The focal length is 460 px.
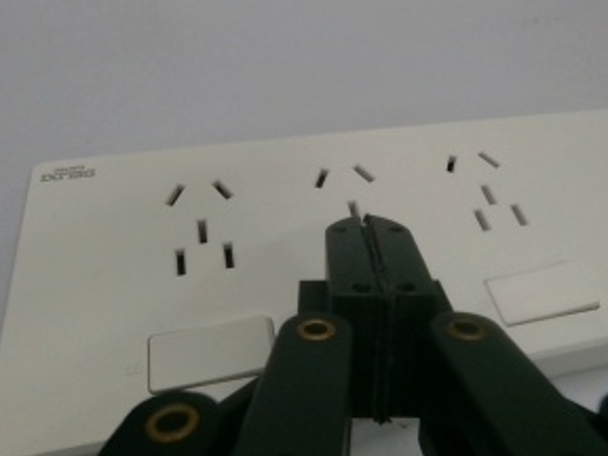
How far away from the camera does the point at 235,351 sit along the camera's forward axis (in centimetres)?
10.6

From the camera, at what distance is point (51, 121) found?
18.2 centimetres

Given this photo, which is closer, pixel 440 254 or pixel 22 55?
pixel 440 254

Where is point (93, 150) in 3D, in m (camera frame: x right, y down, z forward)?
(-0.079, -0.029, 0.174)

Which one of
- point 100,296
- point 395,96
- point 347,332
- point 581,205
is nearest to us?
point 347,332

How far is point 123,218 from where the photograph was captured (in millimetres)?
128

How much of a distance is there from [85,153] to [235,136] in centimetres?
5.6

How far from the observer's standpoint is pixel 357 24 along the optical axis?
23.7 centimetres

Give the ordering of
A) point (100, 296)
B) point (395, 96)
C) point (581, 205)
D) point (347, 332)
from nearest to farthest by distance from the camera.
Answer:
point (347, 332) < point (100, 296) < point (581, 205) < point (395, 96)

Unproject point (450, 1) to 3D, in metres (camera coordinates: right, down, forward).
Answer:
(0.084, -0.130, 0.258)

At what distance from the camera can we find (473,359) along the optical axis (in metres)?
0.064

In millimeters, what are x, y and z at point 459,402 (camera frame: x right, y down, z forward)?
(21, 24, 61)

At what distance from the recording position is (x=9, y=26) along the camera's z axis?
0.217 meters

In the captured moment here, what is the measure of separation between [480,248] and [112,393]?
0.102 meters

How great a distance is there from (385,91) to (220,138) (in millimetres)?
78

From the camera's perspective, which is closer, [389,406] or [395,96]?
[389,406]

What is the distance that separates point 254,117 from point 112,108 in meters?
0.058

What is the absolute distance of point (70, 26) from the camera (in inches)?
8.65

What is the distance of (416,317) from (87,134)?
0.154 metres

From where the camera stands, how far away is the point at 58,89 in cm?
19.3

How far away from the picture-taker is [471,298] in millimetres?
120

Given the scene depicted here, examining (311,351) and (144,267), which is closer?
(311,351)

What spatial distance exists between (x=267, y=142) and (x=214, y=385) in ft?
0.256
